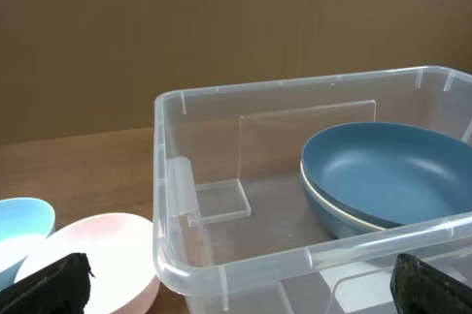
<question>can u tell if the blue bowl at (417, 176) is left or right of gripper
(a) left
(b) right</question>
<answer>b</answer>
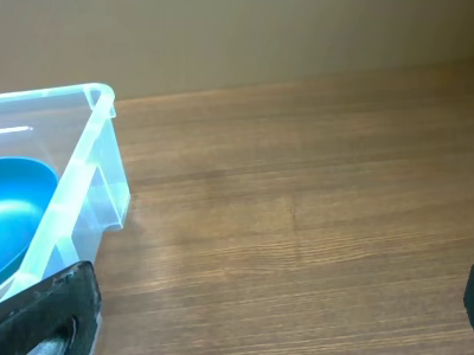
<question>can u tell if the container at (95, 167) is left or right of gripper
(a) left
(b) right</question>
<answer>a</answer>
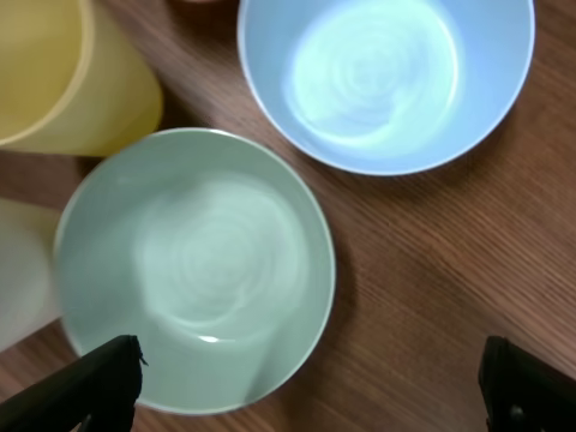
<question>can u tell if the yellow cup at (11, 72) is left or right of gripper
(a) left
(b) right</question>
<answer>a</answer>
